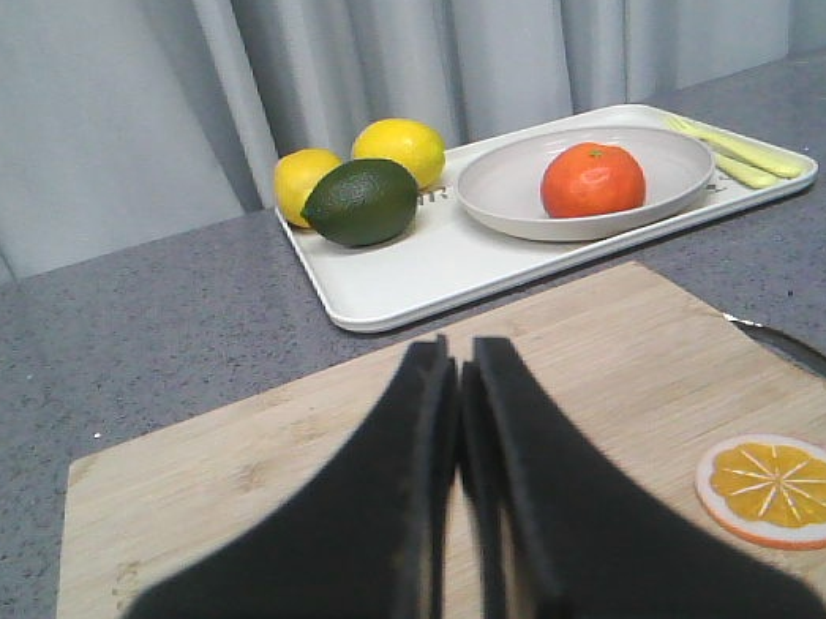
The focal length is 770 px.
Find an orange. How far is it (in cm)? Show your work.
Pixel: (593, 179)
Edges: (542, 184), (643, 173)
Span in the image = sqrt((643 - 542)^2 + (184 - 173)^2) = 102 px
Real span ≈ 6.8 cm
Distance from the camera = focal length * real span / span in the image = 770 * 6.8 / 102 = 51.3 cm
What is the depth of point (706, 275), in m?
0.474
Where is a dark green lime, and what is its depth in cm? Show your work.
Pixel: (362, 204)
Edges: (335, 242), (393, 161)
Span in the image = sqrt((393 - 335)^2 + (242 - 161)^2) = 100 px
Real span ≈ 7.3 cm
Distance from the camera = focal length * real span / span in the image = 770 * 7.3 / 100 = 56.2 cm
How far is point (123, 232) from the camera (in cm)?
65.8
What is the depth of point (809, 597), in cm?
5.7
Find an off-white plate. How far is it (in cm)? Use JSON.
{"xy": [498, 187], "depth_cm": 65.1}
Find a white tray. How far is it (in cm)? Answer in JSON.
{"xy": [449, 262], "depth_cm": 54.1}
